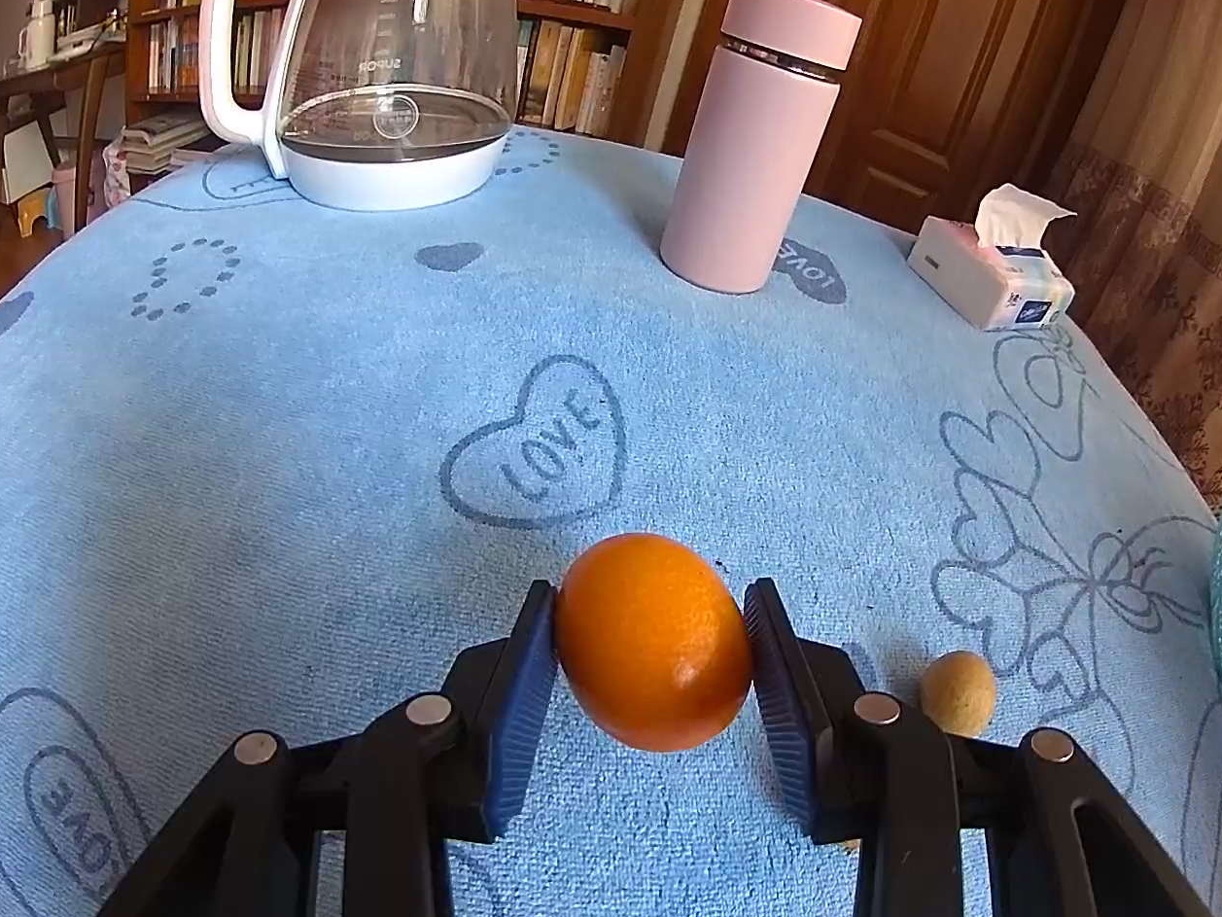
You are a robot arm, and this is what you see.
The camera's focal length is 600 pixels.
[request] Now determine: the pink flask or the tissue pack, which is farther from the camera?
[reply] Probably the tissue pack.
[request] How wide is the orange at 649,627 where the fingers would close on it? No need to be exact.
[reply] That'd be about 0.03 m.
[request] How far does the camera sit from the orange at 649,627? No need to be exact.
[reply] The camera is 0.10 m from the orange at 649,627.
